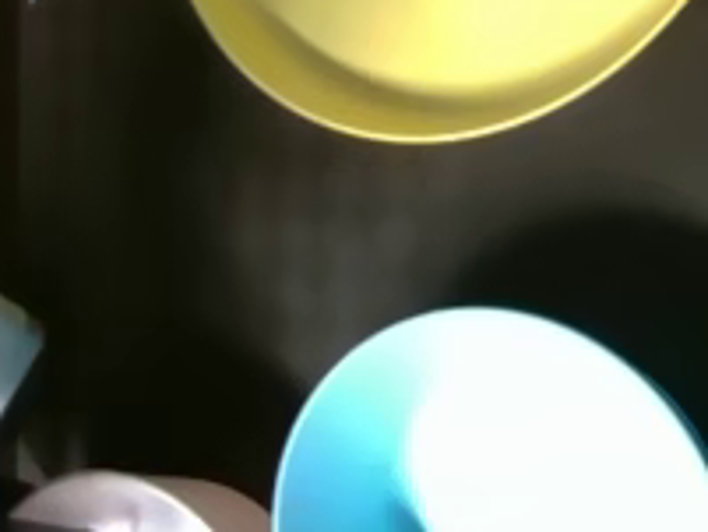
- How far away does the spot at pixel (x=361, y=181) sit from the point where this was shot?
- 0.344 metres
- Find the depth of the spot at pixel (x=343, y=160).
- 0.346 metres
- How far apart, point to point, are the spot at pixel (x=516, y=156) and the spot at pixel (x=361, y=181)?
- 0.050 metres
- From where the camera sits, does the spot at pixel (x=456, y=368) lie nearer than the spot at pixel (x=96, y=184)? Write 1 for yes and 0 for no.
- 1
